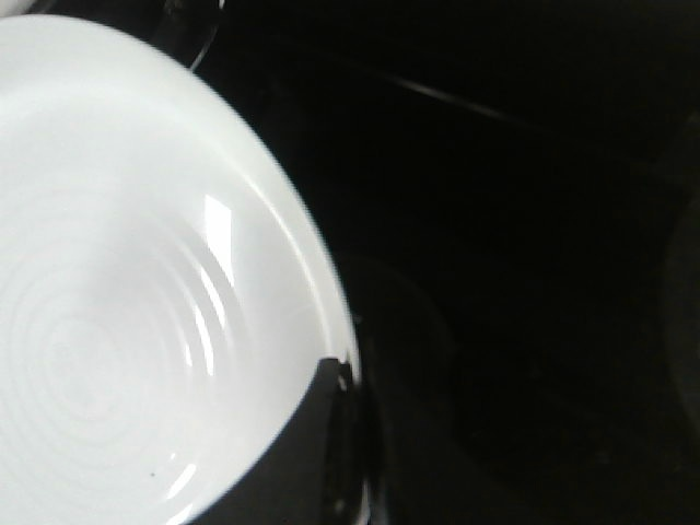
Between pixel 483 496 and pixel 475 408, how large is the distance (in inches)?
6.63

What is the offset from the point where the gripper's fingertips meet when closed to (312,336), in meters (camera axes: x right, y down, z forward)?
(-0.011, -0.012, 0.007)

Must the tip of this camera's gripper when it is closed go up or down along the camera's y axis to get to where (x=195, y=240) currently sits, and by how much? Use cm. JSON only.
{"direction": "up", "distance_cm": 3.4}

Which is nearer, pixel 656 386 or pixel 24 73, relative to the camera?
pixel 24 73

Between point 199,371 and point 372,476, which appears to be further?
point 199,371

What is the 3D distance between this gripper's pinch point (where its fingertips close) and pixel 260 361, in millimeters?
26

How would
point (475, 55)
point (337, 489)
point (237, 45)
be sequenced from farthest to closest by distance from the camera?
1. point (237, 45)
2. point (475, 55)
3. point (337, 489)

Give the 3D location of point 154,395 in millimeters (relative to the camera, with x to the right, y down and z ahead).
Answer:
(-46, 35, 131)

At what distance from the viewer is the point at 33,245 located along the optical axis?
0.442ft

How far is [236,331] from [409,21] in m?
0.20

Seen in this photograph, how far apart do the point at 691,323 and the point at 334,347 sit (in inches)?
6.14

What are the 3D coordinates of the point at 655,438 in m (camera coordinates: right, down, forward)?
(0.118, 0.072, 0.207)

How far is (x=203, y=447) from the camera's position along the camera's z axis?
12.9cm

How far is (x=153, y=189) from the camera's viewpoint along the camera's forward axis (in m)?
0.13

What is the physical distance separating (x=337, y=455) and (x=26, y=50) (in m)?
0.12

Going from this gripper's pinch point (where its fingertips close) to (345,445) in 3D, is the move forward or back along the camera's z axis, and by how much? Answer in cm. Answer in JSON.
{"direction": "back", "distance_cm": 3.6}

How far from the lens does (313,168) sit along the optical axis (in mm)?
265

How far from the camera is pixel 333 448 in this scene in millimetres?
78

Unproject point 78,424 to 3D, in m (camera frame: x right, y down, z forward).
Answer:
(-0.066, 0.043, 0.134)

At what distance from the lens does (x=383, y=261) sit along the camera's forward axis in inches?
9.75

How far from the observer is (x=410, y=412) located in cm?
8.7

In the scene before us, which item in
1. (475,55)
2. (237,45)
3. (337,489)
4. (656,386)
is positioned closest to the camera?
(337,489)

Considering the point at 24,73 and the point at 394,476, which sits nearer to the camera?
the point at 394,476

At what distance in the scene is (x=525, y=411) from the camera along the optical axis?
0.22 metres

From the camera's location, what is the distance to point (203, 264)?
12.9cm

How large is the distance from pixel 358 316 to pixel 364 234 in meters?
0.04

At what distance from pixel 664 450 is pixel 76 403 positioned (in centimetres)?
20.4
